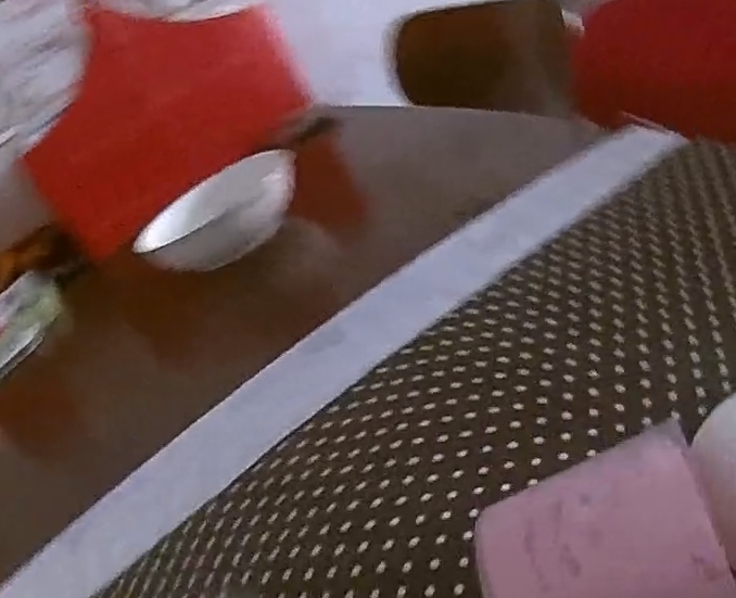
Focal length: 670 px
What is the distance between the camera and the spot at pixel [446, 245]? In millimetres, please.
460

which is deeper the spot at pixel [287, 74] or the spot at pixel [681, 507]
spot at pixel [287, 74]

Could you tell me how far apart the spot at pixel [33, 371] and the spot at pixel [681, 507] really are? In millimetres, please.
744

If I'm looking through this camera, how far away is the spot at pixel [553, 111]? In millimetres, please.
799

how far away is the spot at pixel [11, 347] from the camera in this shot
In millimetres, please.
822

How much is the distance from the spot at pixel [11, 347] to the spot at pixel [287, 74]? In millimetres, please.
558

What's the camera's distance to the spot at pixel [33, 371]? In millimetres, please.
724

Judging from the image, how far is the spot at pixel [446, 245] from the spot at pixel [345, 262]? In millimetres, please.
96

